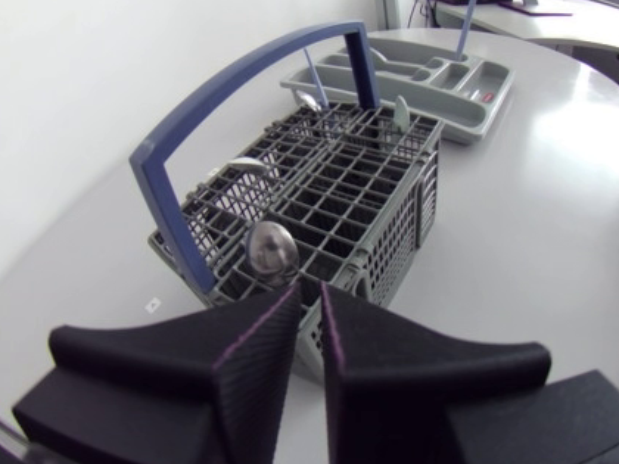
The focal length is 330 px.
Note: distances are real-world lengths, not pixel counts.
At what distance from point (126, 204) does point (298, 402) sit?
42.3 cm

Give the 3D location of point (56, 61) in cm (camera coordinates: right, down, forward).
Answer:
(-47.0, -29.5, 41.9)

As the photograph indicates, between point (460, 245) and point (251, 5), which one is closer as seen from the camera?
point (460, 245)

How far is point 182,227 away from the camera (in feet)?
0.52

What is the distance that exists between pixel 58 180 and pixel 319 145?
1.810 ft

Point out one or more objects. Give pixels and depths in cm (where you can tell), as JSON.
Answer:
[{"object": "spoon", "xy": [270, 248], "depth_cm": 16.9}, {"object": "basket", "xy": [385, 236]}]

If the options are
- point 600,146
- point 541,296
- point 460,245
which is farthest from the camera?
point 600,146

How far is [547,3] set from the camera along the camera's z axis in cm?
100.9

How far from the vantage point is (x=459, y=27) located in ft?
3.65

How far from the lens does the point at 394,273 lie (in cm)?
26.7

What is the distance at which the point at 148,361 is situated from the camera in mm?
40

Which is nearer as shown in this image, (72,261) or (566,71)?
(72,261)

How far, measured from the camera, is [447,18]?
1.14 metres

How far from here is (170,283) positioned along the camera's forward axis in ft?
1.18

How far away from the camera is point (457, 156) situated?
403 mm

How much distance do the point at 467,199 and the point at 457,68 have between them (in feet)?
1.05

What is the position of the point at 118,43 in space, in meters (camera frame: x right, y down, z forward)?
(-0.388, -0.363, 0.508)

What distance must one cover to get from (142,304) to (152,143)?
272mm
